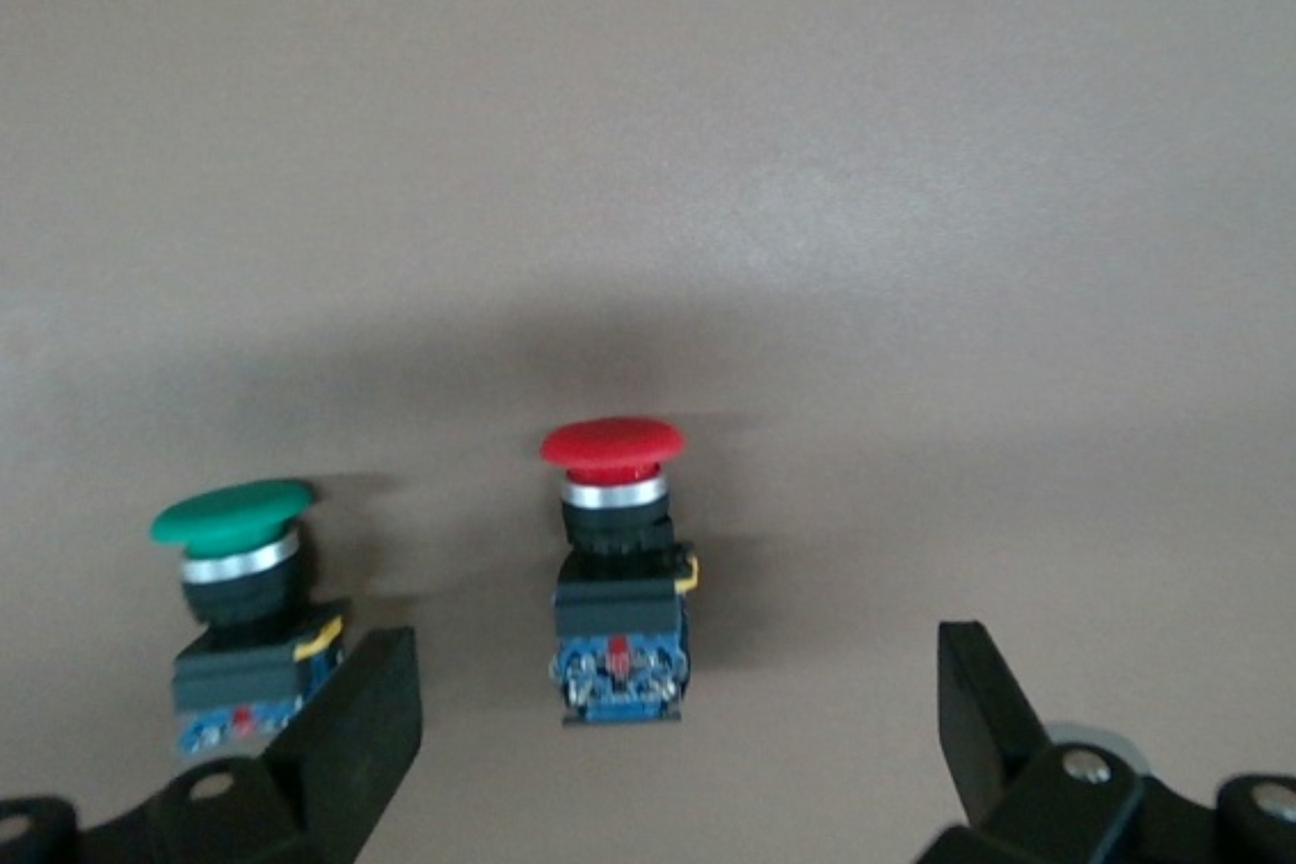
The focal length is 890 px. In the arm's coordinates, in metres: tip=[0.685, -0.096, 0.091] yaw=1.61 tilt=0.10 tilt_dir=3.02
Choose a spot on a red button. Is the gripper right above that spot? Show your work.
Red button: pixel (616, 574)
Spot straight below the gripper: (692, 512)
Offset right in the image ≈ -0.020 m
Offset up in the image ≈ -0.011 m
Image right, in the arm's axes = (cos(yaw), sin(yaw)) = (cos(1.61), sin(1.61)) = (-0.039, 0.999)
Image up, in the arm's axes = (-sin(yaw), cos(yaw)) = (-0.999, -0.039)
Move = offset right × image right + offset up × image up = -0.020 × (-0.039, 0.999) + (-0.011) × (-0.999, -0.039) = (0.012, -0.020) m
New position = tip + move = (0.685, -0.096) + (0.012, -0.020) = (0.697, -0.116) m
Length of the move = √(0.012² + (-0.020)²) = 0.023 m
Lined up (within 0.02 m)? 0.023 ≥ 0.02, so no
